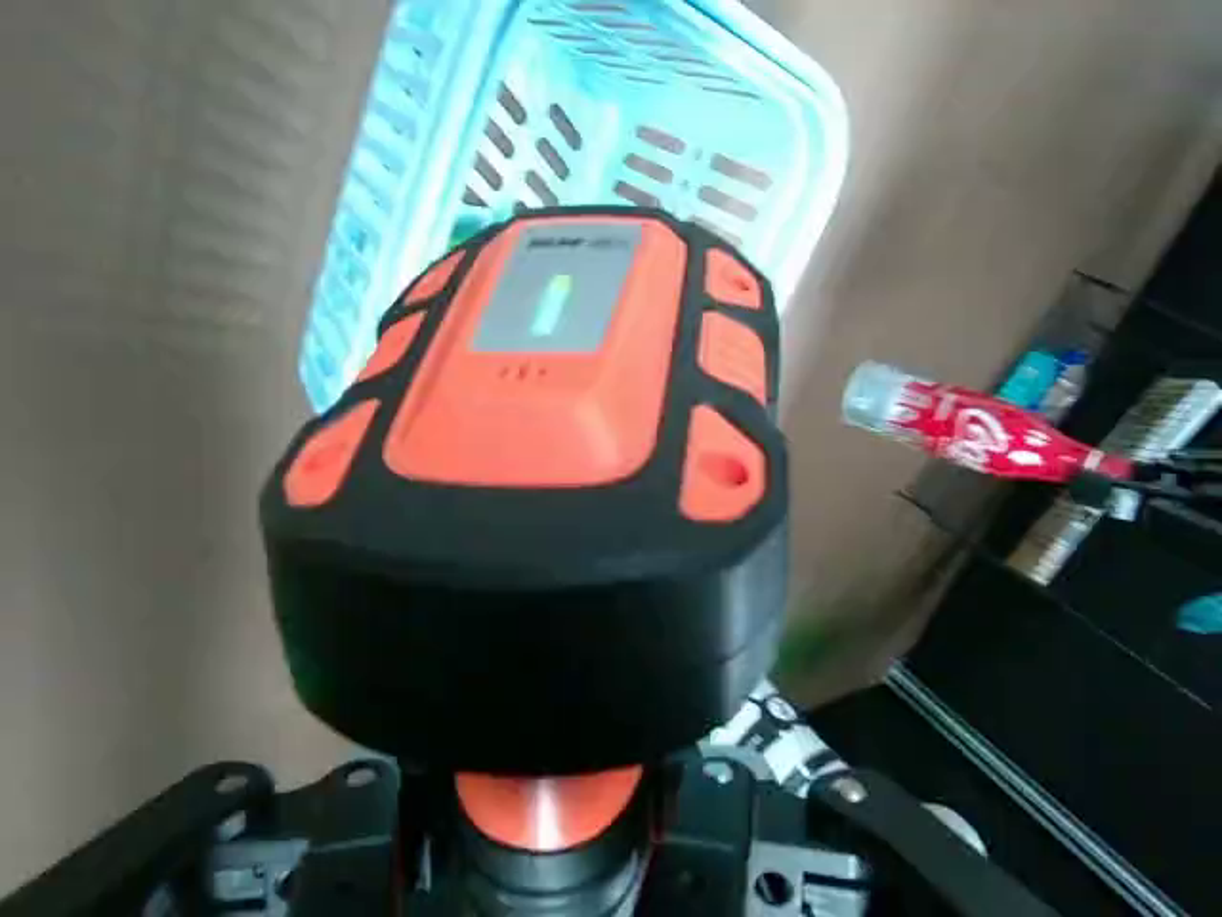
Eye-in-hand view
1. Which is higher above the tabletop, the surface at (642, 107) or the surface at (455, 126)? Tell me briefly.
It's the surface at (455, 126).
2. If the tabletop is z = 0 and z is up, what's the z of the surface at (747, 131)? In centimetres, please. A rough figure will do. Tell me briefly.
It's 12 cm up.
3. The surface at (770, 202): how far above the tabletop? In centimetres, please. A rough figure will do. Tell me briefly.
Its height is 16 cm.
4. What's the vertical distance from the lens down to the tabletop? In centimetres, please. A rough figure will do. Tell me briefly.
It's 46 cm up.
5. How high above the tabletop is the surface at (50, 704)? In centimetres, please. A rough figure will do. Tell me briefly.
Its height is 0 cm.
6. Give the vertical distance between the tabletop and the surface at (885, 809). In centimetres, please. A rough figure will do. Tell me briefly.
It's 44 cm up.
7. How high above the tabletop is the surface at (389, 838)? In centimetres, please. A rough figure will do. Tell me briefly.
It's 41 cm up.
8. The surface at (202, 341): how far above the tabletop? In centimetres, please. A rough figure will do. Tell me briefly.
Its height is 0 cm.
